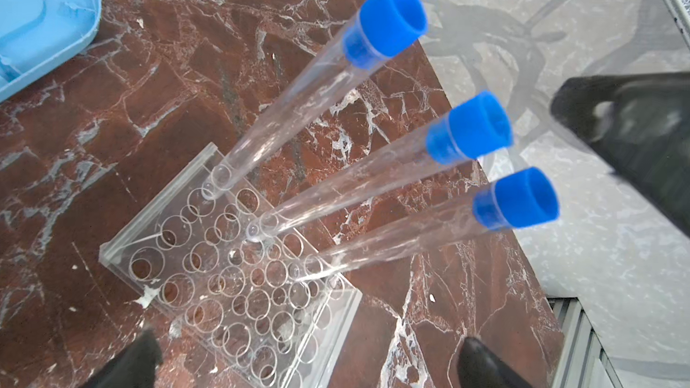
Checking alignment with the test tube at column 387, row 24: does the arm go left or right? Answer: Right
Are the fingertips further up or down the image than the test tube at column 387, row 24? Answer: Down
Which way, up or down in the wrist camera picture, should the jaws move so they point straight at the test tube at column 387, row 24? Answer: Up
